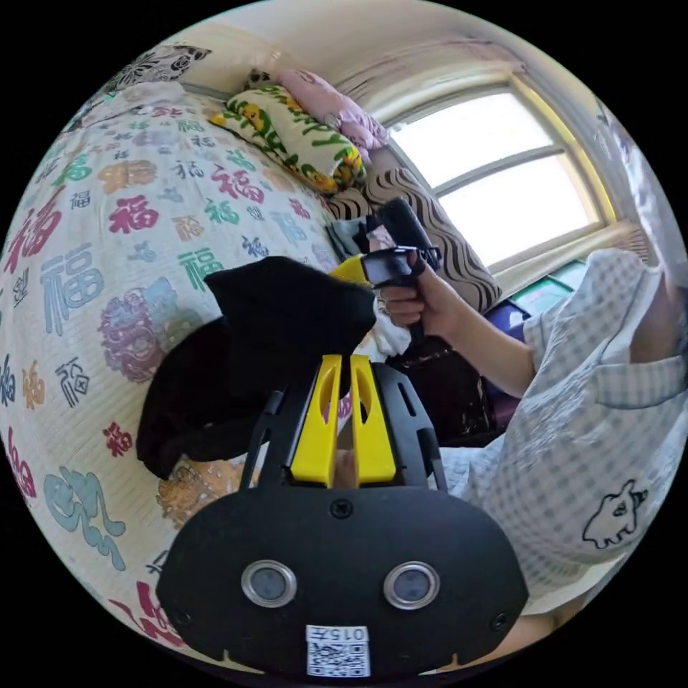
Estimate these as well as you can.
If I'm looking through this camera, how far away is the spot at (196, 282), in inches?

approx. 12.1 in

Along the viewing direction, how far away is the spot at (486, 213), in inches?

approx. 41.7 in

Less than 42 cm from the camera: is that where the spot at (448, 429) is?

no

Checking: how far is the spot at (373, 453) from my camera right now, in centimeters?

approx. 6.7 cm

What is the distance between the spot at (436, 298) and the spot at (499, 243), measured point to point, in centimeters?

approx. 152.8 cm

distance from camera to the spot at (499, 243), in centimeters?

approx. 111.1 cm

